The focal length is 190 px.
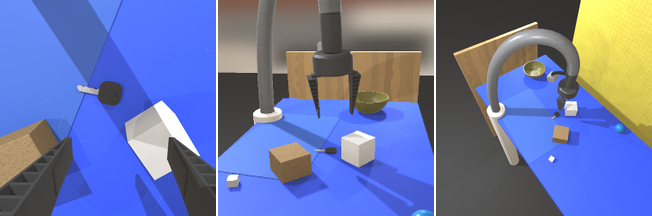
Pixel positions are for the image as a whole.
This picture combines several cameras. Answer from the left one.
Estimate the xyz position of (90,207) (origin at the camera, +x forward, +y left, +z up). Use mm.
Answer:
(280, 26, -144)

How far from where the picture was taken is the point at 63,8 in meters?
0.208

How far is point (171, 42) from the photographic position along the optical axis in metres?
0.215

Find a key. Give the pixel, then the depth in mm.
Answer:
[105,92], 228 mm

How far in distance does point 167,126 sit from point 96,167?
0.123m

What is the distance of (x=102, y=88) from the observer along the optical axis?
22.7 cm

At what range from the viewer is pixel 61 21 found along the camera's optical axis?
21.1 cm

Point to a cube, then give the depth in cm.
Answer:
(155, 138), 19.0 cm

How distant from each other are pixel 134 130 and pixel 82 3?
5.72 inches

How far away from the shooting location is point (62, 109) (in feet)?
0.784

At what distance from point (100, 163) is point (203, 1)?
0.740 feet

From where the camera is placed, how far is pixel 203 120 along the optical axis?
23.9 centimetres

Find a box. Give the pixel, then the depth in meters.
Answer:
(15, 152), 0.203 meters

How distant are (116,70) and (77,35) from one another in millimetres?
57

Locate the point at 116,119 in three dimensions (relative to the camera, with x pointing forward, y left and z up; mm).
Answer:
(242, -11, -14)

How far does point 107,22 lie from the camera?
0.688ft

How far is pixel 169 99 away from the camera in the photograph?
0.233 metres
